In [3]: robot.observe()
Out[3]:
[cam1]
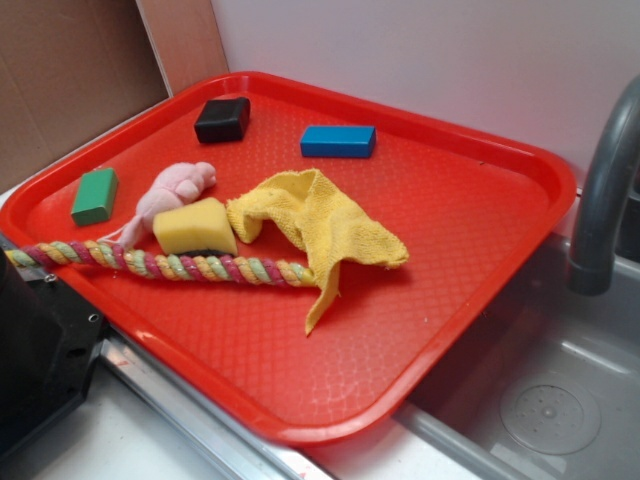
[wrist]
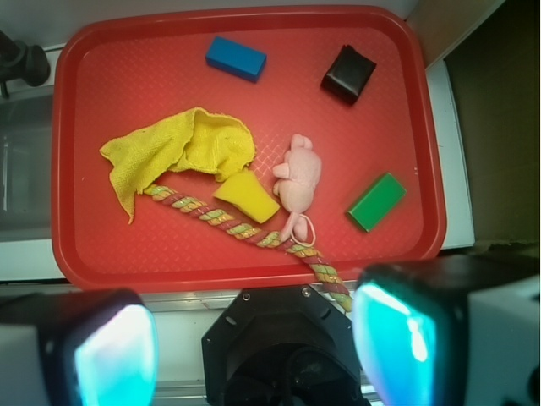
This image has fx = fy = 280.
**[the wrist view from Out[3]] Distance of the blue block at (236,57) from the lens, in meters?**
It's roughly 0.29 m from the lens.

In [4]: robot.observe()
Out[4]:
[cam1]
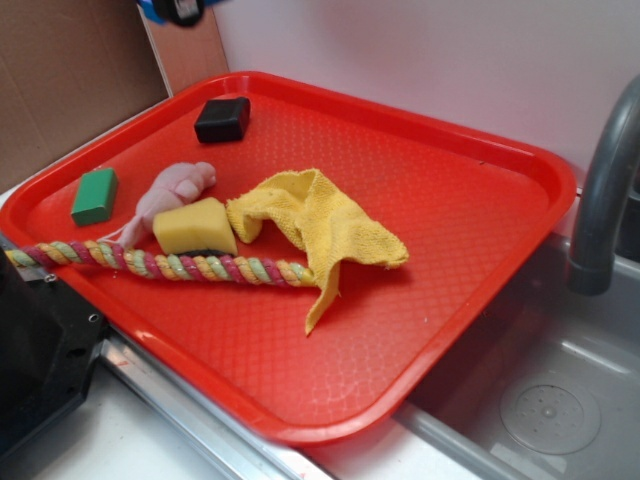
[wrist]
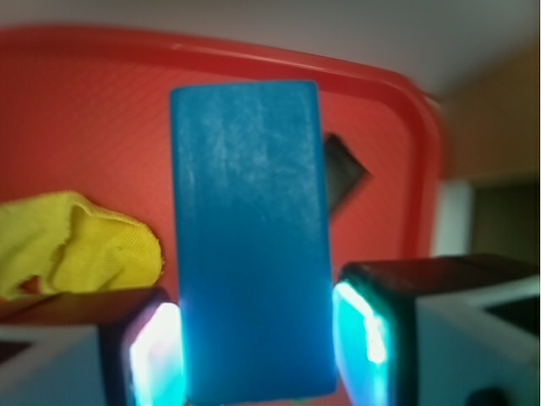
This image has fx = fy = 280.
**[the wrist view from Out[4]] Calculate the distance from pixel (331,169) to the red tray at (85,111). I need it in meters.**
About 0.18 m.

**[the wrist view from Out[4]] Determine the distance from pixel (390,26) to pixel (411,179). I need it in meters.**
Around 0.11 m.

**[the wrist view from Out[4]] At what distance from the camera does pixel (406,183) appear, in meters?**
That's 0.21 m.

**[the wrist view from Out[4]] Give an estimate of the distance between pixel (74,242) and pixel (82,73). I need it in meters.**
Somewhere around 0.12 m.

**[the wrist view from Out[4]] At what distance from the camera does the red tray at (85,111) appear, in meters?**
0.19 m.

